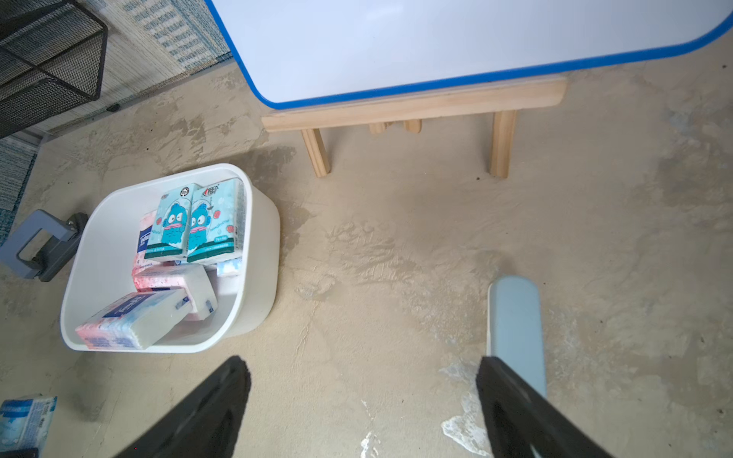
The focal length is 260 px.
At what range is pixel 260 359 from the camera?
10.38 inches

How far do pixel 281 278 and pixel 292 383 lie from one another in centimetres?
9.6

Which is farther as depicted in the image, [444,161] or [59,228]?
[59,228]

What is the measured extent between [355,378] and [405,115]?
21.0 cm

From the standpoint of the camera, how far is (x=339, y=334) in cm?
24.5

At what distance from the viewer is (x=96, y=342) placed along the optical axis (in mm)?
232

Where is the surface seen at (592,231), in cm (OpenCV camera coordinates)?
(18.2, 0.3, 20.4)

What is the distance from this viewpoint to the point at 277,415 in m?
0.243

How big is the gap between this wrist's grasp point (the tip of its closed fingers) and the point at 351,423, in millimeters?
166

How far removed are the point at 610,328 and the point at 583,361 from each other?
29 mm

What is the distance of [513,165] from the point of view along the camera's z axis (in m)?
0.236

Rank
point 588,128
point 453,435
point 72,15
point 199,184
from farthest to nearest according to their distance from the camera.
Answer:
point 72,15, point 199,184, point 588,128, point 453,435

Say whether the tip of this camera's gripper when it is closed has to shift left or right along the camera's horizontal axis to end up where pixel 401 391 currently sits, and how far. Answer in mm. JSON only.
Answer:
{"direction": "right", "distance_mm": 33}

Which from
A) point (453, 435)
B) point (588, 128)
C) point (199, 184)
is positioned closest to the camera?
point (453, 435)

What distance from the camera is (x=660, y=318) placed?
0.584 feet

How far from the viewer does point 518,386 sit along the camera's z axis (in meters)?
0.076

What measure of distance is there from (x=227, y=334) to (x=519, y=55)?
28.6 cm

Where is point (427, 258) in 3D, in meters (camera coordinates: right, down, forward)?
(0.060, 0.027, 0.238)

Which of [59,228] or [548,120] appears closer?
[548,120]

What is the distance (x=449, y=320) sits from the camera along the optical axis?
0.219 m

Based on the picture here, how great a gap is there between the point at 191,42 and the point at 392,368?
0.540 m

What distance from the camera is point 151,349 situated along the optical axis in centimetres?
22.7

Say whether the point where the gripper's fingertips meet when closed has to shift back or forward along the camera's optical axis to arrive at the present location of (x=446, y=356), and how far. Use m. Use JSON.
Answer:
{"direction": "forward", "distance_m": 0.117}

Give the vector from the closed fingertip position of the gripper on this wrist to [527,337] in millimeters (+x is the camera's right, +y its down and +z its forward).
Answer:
(105, 16, 70)

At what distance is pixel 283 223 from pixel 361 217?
97 millimetres

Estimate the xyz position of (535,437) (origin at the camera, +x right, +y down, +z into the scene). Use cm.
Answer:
(4.4, 5.0, 6.5)

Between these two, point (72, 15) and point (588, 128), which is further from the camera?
point (72, 15)
